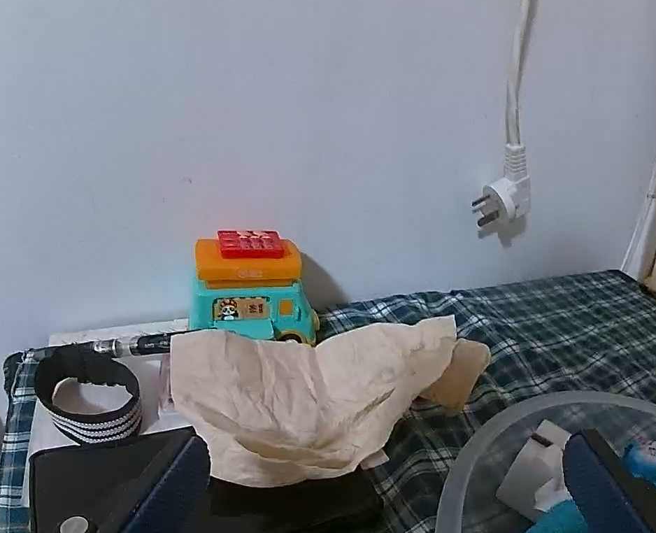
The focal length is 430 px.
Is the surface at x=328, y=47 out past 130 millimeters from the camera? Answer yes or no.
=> Yes.
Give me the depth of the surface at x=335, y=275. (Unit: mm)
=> Approximately 339 millimeters.
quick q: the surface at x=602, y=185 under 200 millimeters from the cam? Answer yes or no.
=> No.
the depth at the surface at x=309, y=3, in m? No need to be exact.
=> Approximately 0.24 meters.
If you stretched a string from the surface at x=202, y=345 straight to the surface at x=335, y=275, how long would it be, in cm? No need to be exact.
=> Approximately 15 centimeters.
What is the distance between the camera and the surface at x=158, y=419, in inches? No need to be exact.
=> Approximately 8 inches.
